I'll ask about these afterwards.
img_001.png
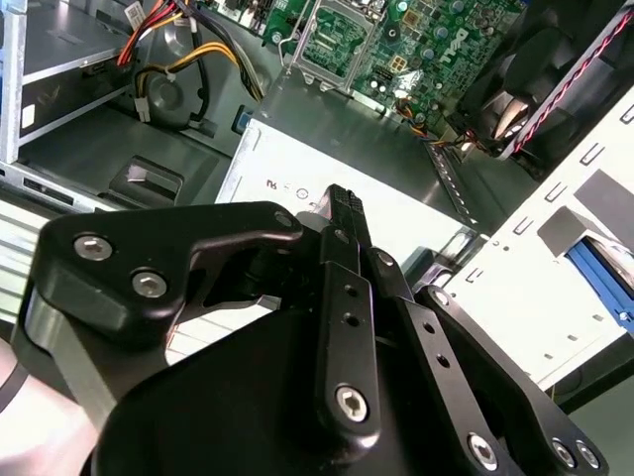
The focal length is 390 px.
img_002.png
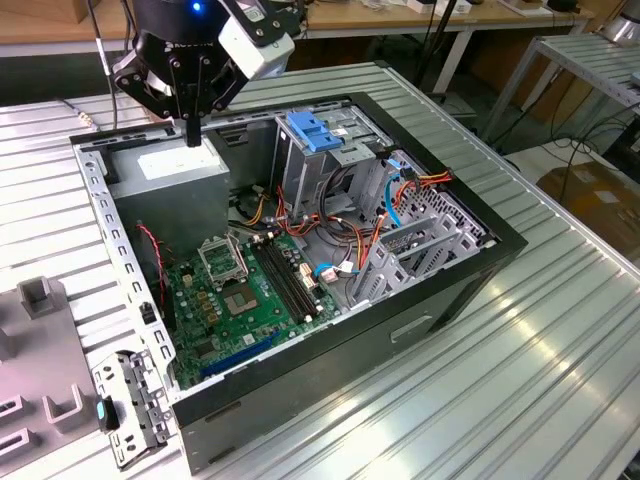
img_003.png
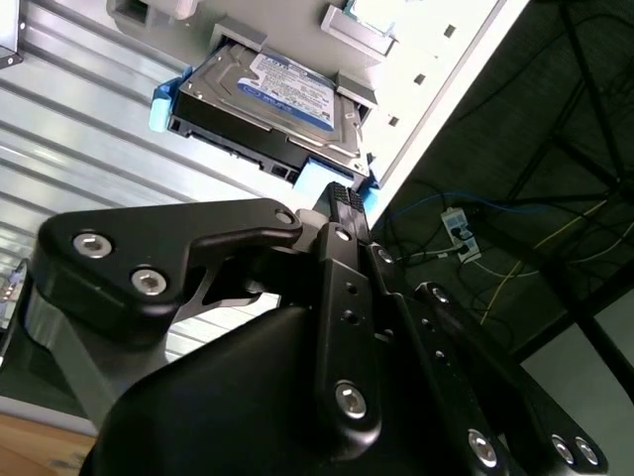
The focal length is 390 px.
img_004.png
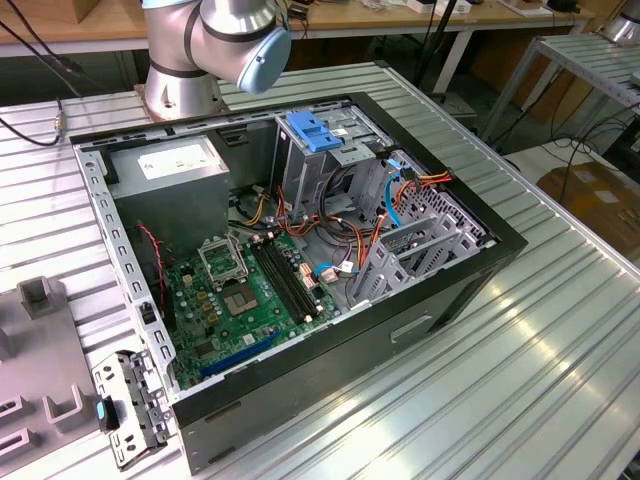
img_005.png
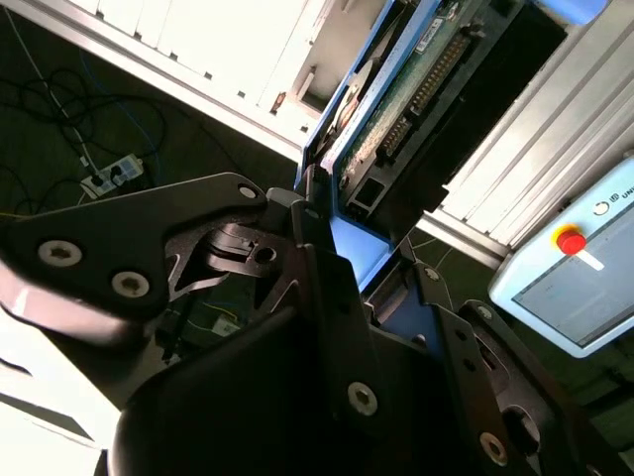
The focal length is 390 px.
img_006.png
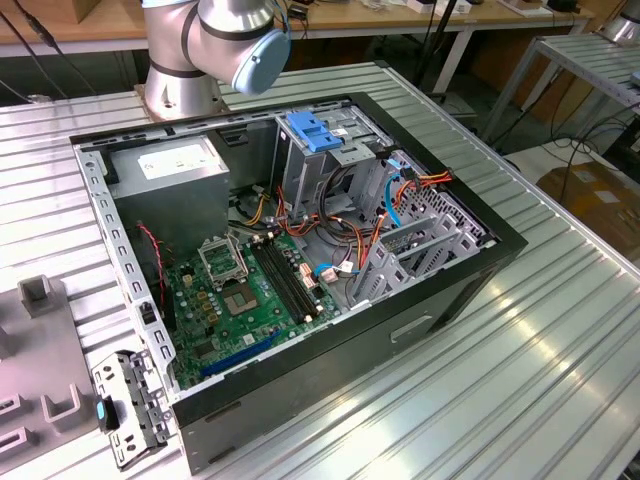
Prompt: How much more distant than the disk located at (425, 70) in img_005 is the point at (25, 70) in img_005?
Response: 107.3 cm

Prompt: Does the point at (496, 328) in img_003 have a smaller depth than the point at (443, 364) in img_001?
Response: No

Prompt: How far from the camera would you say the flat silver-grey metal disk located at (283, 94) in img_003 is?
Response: 23.1 cm

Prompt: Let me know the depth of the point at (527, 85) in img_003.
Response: 109.1 cm

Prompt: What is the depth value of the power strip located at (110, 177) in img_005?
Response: 134.0 cm

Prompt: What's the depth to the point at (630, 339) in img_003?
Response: 131.6 cm

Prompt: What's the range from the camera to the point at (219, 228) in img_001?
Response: 9.7 cm

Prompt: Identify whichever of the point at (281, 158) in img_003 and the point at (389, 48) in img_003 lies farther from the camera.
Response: The point at (389, 48) in img_003

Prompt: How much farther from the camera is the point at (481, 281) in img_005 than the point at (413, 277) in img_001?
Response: 139.5 cm

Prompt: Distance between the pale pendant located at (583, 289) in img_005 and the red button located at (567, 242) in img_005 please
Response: 10.6 cm

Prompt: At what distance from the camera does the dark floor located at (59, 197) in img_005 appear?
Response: 138.5 cm

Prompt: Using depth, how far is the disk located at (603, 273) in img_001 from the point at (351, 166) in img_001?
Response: 25.7 cm

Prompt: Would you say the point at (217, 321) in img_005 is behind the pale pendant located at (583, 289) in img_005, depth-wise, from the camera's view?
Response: Yes

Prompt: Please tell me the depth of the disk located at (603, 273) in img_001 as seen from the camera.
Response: 32.1 cm

